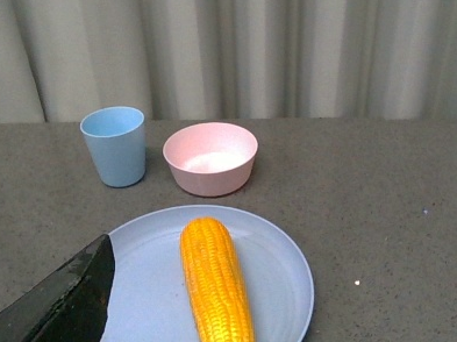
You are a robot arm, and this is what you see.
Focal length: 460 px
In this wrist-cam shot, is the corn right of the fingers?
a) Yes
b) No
b) No

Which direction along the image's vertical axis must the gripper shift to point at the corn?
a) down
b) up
a) down

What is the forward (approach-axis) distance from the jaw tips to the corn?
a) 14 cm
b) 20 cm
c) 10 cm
b) 20 cm

